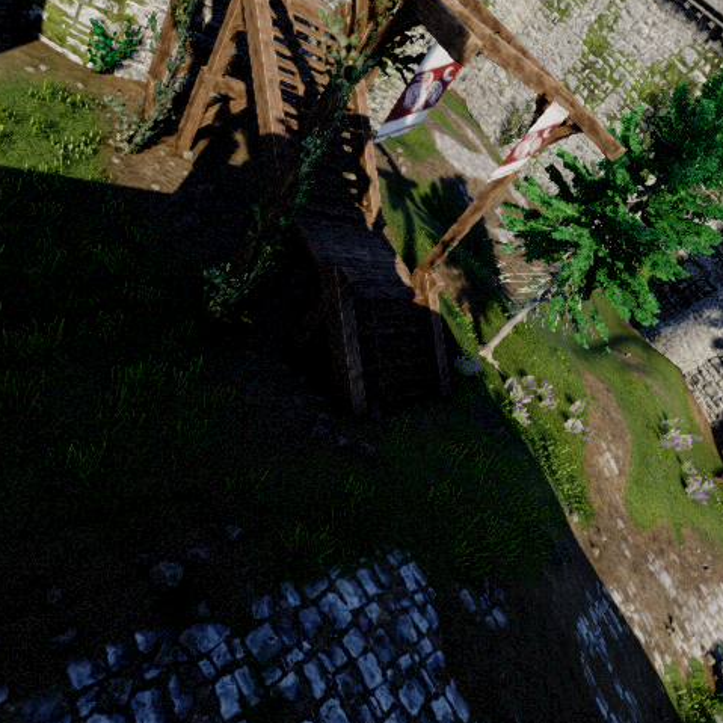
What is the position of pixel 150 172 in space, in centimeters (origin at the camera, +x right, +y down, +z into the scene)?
(-562, -513, 1347)

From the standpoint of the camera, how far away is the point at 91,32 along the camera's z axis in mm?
13795

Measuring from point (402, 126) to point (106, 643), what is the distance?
8155mm

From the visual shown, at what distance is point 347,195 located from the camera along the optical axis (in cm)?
1298

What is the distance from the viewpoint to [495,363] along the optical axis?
1533 centimetres

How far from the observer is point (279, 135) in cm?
1135

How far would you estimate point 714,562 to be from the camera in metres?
17.4

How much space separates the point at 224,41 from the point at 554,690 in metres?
15.6

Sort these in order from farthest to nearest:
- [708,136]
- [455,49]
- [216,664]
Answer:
[708,136] > [455,49] > [216,664]

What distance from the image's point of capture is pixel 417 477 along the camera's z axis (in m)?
8.61

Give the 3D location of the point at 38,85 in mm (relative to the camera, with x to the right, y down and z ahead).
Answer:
(-8339, -7239, 13204)

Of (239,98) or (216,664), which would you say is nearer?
(216,664)

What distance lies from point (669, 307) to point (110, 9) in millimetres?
30413

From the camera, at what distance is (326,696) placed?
515 cm

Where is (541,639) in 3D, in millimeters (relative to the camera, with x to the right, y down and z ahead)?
(3019, 4599, 7921)

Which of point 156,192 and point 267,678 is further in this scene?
point 156,192

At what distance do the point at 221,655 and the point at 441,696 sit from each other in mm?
2707

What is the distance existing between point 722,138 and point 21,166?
15212mm

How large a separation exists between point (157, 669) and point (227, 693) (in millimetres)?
679

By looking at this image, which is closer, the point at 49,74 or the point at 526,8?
the point at 49,74

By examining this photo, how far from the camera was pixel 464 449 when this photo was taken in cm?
1056

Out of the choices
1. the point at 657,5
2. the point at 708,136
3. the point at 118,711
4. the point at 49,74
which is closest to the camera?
the point at 118,711

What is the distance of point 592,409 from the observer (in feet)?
57.0
